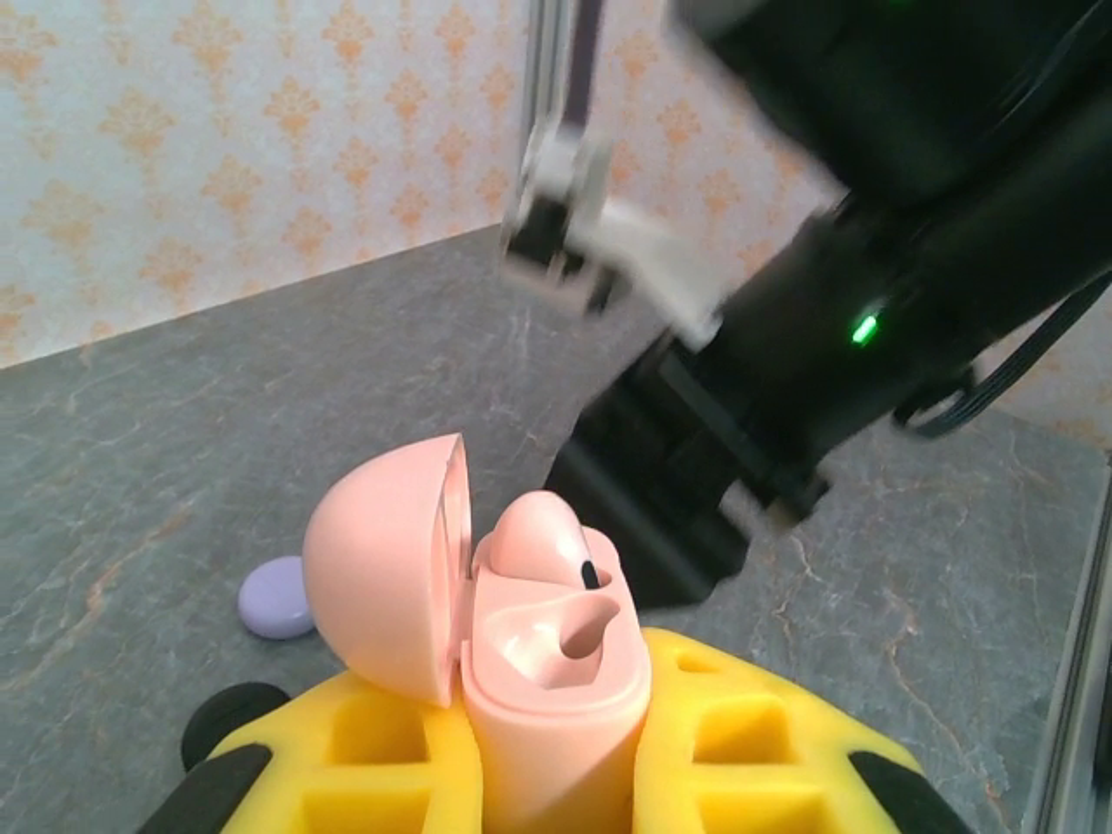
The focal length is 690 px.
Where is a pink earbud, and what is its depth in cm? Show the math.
Position in the image: (539, 542)
Edges: (495, 530), (586, 543)
Size in the image = sqrt((586 - 495)^2 + (543 - 530)^2) = 92 px
Actual size: about 1.2 cm
Distance = focal length * actual size / size in the image = 690 * 1.2 / 92 = 9.0 cm
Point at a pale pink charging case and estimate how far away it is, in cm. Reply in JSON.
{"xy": [549, 652], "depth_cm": 7.7}
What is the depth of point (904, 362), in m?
0.17
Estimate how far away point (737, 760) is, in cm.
6.9
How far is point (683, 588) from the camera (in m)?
0.19
